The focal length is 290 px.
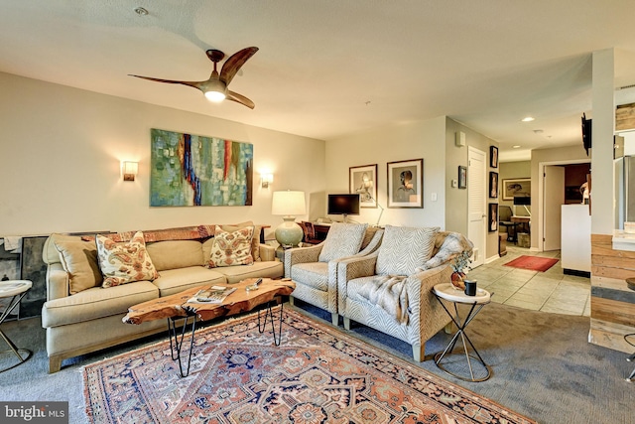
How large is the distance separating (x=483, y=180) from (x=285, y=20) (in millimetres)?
4897

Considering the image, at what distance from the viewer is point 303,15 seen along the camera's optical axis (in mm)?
1990

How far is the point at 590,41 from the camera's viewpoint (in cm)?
231

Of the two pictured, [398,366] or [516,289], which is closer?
[398,366]

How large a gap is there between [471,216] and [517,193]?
574 centimetres

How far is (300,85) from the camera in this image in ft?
10.4

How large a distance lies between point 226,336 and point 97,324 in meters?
0.98

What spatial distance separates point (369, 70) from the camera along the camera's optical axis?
9.14ft

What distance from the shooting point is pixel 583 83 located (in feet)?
10.3

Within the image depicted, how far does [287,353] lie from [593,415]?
190 cm

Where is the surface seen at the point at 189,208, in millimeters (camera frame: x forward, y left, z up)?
(4102, 1791, 55)

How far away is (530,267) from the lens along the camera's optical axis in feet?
17.7

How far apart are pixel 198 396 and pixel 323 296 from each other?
1.43 m

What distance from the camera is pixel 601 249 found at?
2496 mm

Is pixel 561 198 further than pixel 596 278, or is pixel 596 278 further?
pixel 561 198

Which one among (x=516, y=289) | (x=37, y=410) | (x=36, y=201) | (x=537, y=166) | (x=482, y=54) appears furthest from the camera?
(x=537, y=166)

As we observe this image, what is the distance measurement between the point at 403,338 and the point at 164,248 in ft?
8.66

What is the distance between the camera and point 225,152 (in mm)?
4402

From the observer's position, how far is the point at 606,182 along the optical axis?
2430 millimetres

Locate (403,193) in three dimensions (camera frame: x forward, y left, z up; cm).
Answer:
(475, -139, 30)

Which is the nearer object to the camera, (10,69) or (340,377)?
(340,377)

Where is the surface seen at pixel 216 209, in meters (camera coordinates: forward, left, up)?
(4.38, 1.50, 0.04)

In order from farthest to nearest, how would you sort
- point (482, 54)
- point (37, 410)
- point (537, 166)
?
point (537, 166), point (482, 54), point (37, 410)
